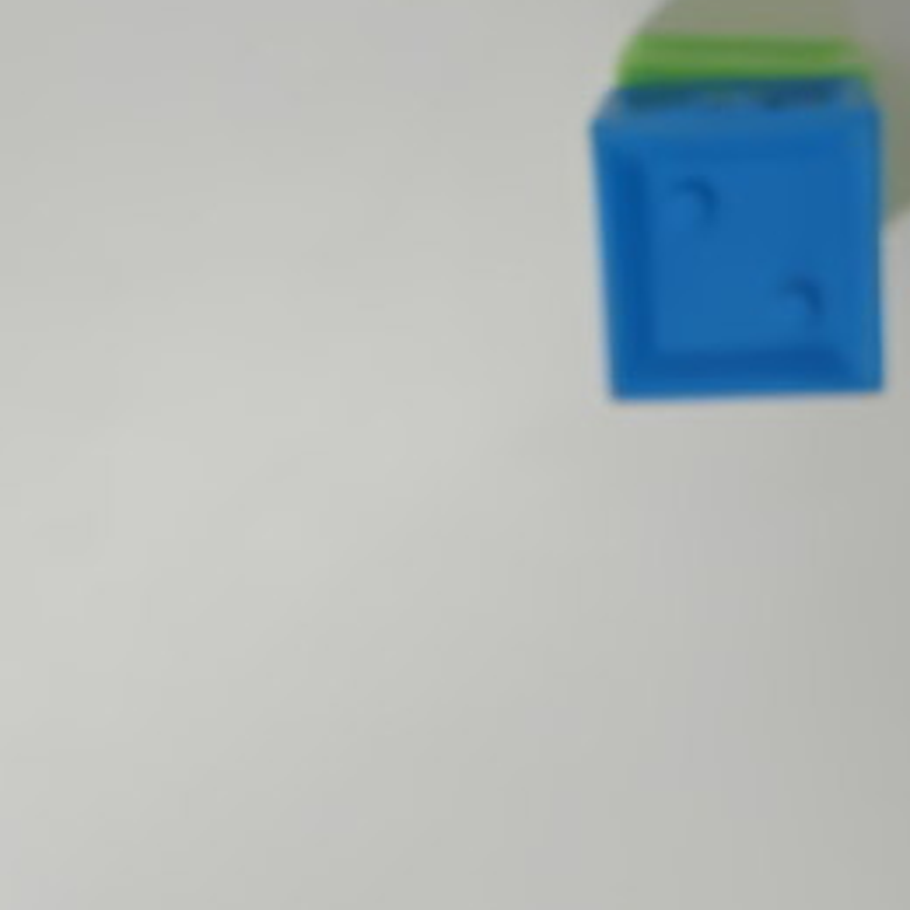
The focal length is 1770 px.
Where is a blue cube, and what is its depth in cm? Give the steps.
Position in the image: (736, 183)
Opposite edges: (604, 243), (880, 232)
Apparent size = √((880 − 604)² + (243 − 232)²) = 276 px
Real size ≈ 5.1 cm
Distance = focal length × real size / apparent size = 1770 × 5.1 / 276 = 32.7 cm
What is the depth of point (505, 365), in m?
0.447
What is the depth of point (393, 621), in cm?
46.8
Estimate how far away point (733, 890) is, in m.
0.489
